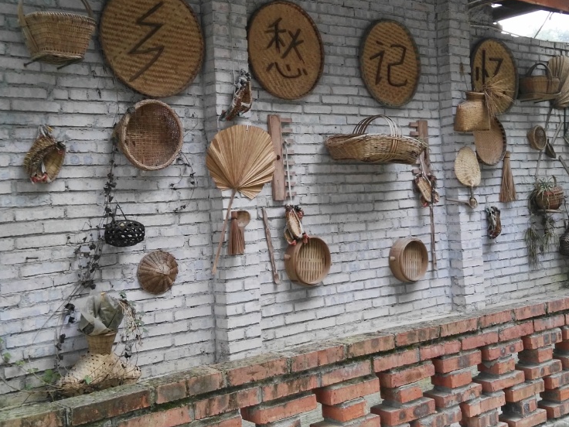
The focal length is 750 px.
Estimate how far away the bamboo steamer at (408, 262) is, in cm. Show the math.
Edge pixels: (408, 237), (408, 282)
Actual size ≈ 32.2 cm
Size in pixels = 282 - 237 = 45 px
Distance from the camera = focal length × actual size / size in pixels = 750 × 32.2 / 45 = 536.7 cm
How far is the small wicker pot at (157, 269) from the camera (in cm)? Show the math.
Edge pixels: (157, 249), (157, 295)
Actual size ≈ 24.7 cm
Size in pixels = 295 - 249 = 46 px
Distance from the camera = focal length × actual size / size in pixels = 750 × 24.7 / 46 = 402.7 cm
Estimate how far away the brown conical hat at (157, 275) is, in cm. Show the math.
Edge pixels: (157, 250), (157, 295)
Actual size ≈ 24.8 cm
Size in pixels = 295 - 250 = 45 px
Distance from the camera = focal length × actual size / size in pixels = 750 × 24.8 / 45 = 413.3 cm
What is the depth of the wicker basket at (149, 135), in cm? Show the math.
Edge pixels: (149, 99), (149, 170)
Actual size ≈ 38.9 cm
Size in pixels = 170 - 99 = 71 px
Distance from the camera = focal length × actual size / size in pixels = 750 × 38.9 / 71 = 410.9 cm
